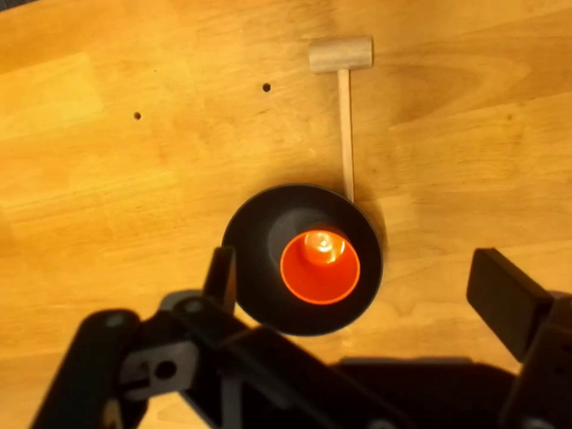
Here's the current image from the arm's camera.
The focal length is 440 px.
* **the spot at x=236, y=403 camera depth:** 9.7 cm.
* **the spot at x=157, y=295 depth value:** 57.0 cm.
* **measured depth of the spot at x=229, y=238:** 47.3 cm.
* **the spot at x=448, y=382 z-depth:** 9.0 cm.
